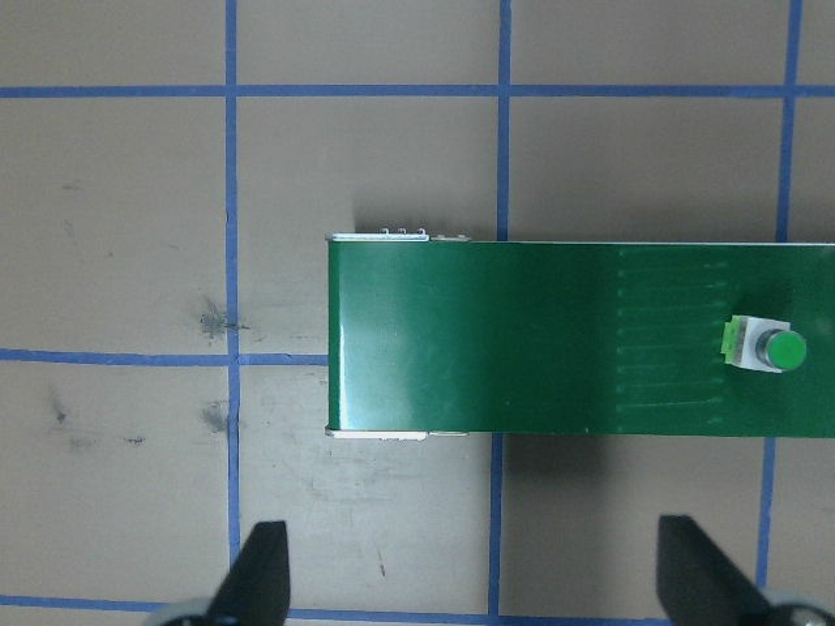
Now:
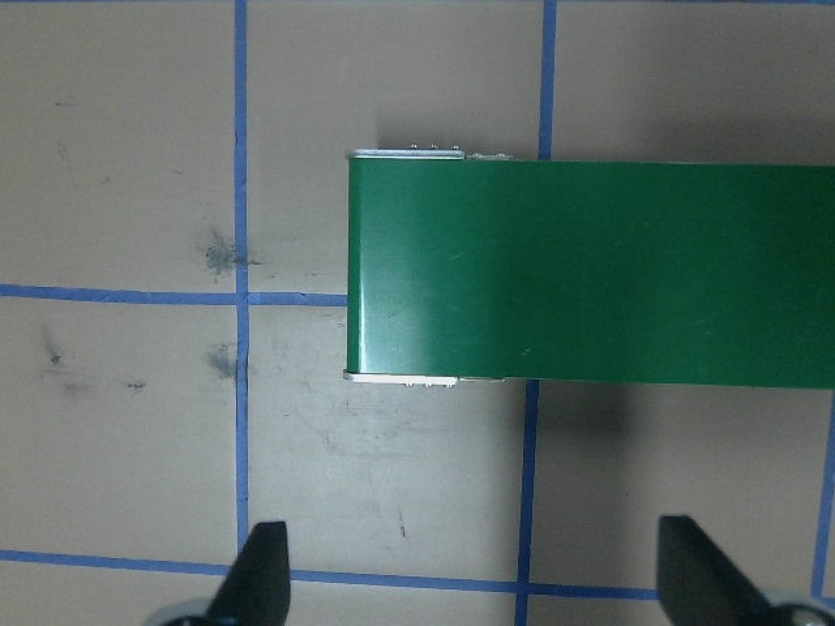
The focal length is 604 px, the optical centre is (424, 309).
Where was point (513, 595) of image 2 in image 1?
[484, 625]
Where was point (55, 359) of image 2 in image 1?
[61, 417]
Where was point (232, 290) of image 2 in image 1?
[224, 352]
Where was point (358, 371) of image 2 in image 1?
[338, 427]
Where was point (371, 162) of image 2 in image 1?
[347, 244]
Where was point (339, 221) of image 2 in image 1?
[321, 289]
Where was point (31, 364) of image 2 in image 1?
[39, 422]
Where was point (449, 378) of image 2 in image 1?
[420, 433]
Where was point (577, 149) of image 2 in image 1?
[531, 224]
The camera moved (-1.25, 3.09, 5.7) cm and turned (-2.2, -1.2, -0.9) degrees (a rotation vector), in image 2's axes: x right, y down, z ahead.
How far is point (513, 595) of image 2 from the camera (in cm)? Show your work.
Match in image 1: (484, 625)
Lens distortion: small
Without the rotation = (484, 625) rotated by (2.2, 1.2, 0.9) degrees = (491, 598)
Disparity in x = 491 − 513 = -22 px
Pixels from centre = 491 − 424 = 67 px
Depth = (focal length × move right − pixels from centre × move ahead) ÷ disparity = (604 × (-1.25) − 67 × 5.7) ÷ (-22) = (-755 − 381.9) ÷ (-22) = -1136.9 ÷ (-22) = 51.7 cm
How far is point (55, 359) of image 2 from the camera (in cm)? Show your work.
Match in image 1: (61, 417)
Lens distortion: small
Without the rotation = (61, 417) rotated by (2.2, 1.2, 0.9) degrees = (79, 387)
Disparity in y = 387 − 359 = 28 px
Pixels from centre = 387 − 309 = 78 px
Depth = (focal length × move down − pixels from centre × move ahead) ÷ disparity = (604 × 3.09 − 78 × 5.7) ÷ 28 = (1866.36 − 444.6) ÷ 28 = 1421.76 ÷ 28 = 50.8 cm
